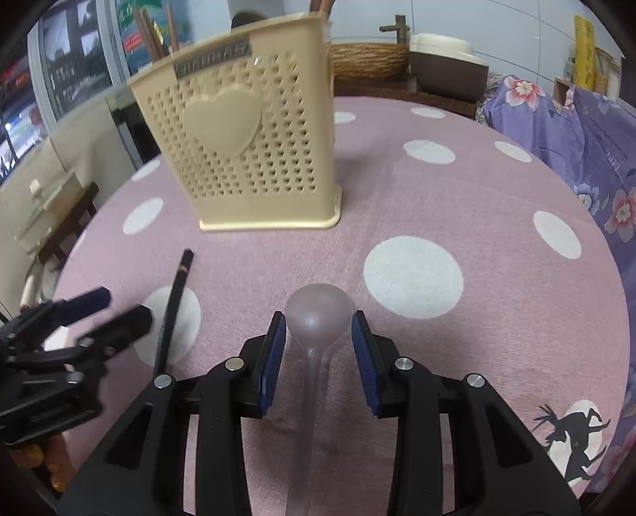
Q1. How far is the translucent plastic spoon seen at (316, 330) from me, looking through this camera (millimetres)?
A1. That's 127 millimetres.

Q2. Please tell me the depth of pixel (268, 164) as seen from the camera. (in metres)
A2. It's 0.156 metres away.

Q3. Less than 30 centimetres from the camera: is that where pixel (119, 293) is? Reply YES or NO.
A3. YES

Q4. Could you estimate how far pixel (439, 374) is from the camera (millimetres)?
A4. Looks like 112 millimetres.

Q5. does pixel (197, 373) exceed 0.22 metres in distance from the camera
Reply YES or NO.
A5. NO

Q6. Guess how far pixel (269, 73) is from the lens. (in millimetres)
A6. The depth is 104 millimetres.

